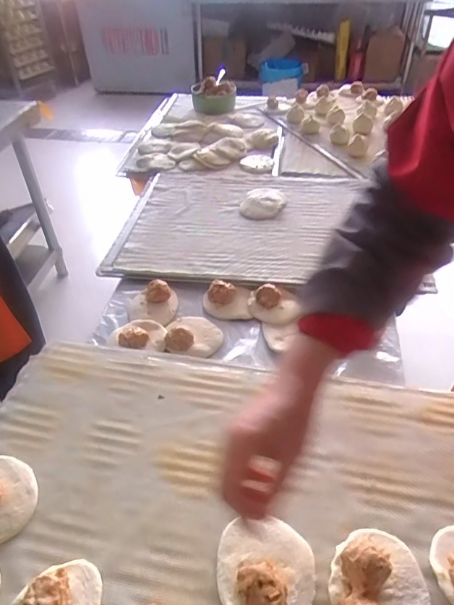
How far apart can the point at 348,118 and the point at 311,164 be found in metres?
0.300

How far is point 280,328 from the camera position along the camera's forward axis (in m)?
0.702

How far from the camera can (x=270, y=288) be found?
2.432 feet

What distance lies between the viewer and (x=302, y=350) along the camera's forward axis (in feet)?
1.366

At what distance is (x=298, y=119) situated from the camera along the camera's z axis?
4.216 feet

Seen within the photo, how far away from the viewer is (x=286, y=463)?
1.257 ft

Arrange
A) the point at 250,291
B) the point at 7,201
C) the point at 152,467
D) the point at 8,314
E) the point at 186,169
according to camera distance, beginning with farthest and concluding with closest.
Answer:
1. the point at 7,201
2. the point at 186,169
3. the point at 8,314
4. the point at 250,291
5. the point at 152,467

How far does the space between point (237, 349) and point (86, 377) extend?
0.230 meters

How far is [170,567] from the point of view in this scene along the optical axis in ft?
1.329

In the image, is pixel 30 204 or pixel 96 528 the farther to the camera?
pixel 30 204

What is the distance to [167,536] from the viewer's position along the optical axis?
42.7 cm

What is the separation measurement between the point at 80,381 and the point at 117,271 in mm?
288

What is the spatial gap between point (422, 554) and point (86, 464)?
359mm

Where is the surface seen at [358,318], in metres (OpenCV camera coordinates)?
(0.127, 0.015, 0.416)

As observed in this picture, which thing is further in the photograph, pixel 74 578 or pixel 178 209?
pixel 178 209

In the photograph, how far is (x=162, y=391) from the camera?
0.560 meters

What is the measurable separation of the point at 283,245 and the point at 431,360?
4.553 ft

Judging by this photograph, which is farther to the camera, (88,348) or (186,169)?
(186,169)

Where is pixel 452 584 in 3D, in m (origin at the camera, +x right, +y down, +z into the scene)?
(0.198, 0.248, 0.381)

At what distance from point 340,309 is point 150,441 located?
10.59 inches

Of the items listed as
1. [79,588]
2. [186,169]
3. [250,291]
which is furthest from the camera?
[186,169]

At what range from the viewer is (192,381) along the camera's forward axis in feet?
1.866

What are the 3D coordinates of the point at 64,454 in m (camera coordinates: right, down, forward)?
(-0.188, 0.176, 0.501)
